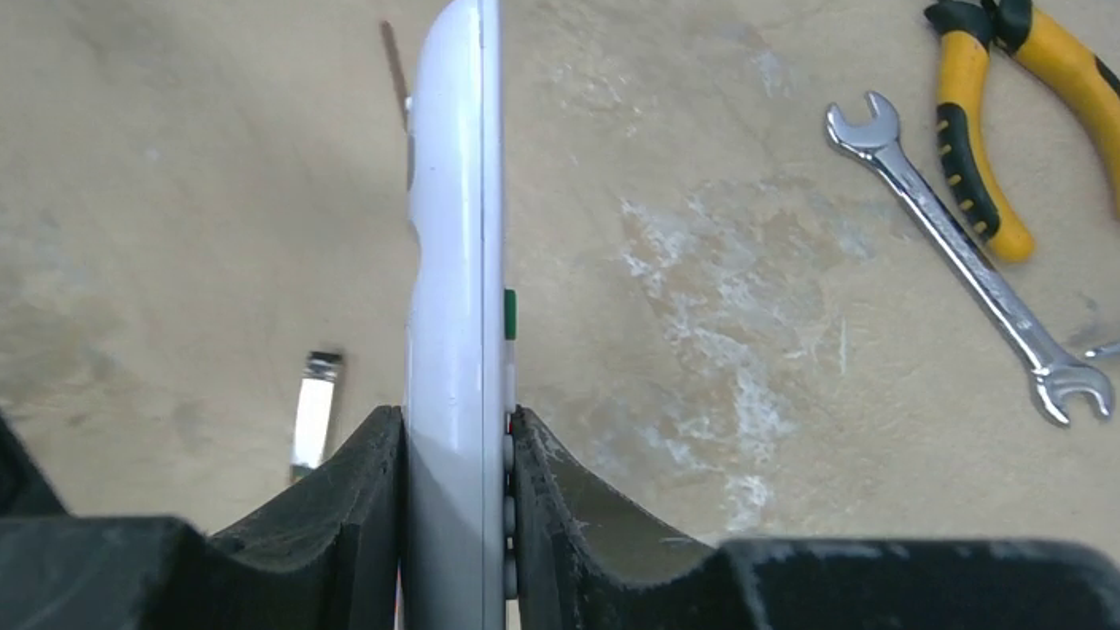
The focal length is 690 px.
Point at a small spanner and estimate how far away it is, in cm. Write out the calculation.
Location: (1066, 377)
Endpoints: (862, 125), (1072, 393)
Apparent size = sqrt((1072 - 862)^2 + (393 - 125)^2) = 340 px
True size: about 11.3 cm
Depth = focal length * true size / apparent size = 690 * 11.3 / 340 = 22.9 cm
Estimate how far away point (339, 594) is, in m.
0.067
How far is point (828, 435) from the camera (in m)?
0.244
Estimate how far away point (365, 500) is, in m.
0.090
